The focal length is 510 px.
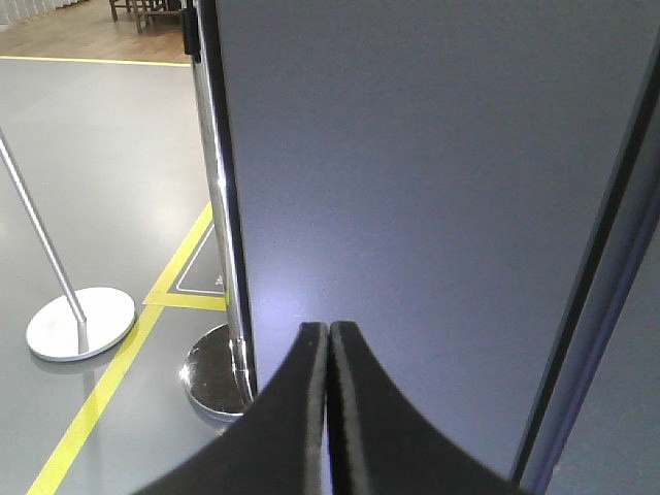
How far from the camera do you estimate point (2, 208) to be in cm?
203.4

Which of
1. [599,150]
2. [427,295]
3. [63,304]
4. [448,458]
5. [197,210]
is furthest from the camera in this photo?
[197,210]

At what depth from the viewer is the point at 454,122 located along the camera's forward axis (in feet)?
1.58

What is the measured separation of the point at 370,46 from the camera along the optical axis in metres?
0.45

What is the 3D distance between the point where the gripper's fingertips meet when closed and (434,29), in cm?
38.8

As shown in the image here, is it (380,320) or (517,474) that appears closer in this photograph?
(380,320)

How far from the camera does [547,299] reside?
23.04 inches

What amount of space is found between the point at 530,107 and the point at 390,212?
0.552ft

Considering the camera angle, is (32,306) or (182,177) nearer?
(32,306)

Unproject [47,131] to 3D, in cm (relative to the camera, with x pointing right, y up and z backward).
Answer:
(-149.2, 52.5, -270.7)

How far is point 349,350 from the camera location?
101mm

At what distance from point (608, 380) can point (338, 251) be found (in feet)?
1.24

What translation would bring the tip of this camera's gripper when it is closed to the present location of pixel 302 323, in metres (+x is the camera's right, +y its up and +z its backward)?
(-0.035, -0.087, -0.521)

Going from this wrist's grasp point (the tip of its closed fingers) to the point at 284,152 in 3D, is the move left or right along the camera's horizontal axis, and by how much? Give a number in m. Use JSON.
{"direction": "left", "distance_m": 0.047}

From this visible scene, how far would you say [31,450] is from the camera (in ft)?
3.71

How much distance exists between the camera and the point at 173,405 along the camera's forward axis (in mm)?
1221

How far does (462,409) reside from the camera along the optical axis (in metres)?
0.70

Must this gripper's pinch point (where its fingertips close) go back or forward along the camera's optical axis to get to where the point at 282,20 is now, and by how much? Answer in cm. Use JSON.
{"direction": "forward", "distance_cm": 32.7}

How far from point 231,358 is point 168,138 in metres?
1.62

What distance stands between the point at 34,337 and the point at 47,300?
227 millimetres

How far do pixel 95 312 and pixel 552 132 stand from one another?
1.33m

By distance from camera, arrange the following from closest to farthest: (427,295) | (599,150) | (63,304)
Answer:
(599,150), (427,295), (63,304)

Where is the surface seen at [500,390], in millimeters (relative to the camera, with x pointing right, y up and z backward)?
(222, -209, -671)

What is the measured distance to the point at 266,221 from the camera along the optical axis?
566mm

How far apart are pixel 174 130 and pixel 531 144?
244.4cm

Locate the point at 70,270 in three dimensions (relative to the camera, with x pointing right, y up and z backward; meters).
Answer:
(-0.854, -0.132, -1.684)

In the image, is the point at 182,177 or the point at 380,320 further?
the point at 182,177
